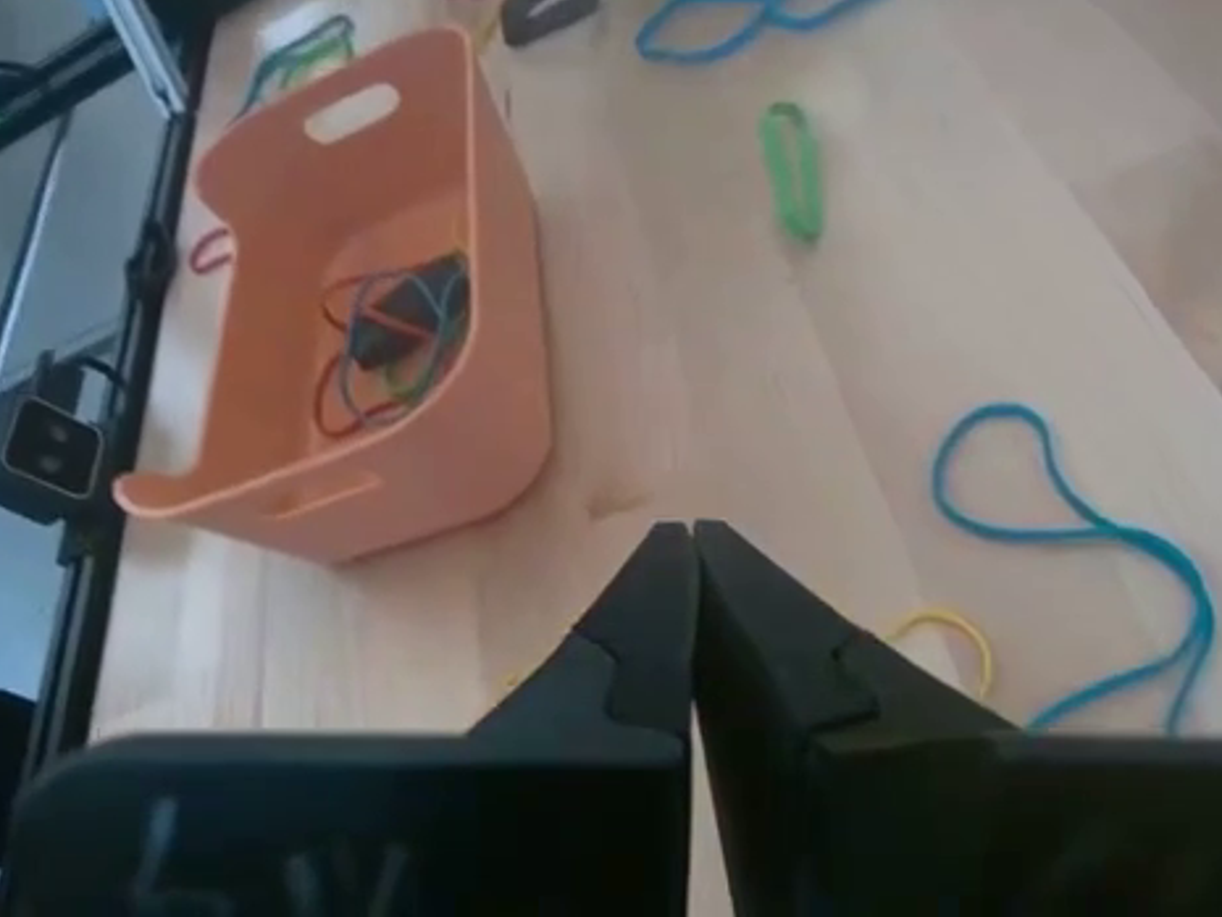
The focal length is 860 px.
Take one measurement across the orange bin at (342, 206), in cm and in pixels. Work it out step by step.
Actual span ≈ 21.8 cm
Opposite edges: (309, 559), (442, 29)
Apparent span = sqrt((442 - 309)^2 + (559 - 29)^2) = 546 px
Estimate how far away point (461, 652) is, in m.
0.29
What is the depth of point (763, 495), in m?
0.28
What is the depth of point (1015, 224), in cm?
28.8
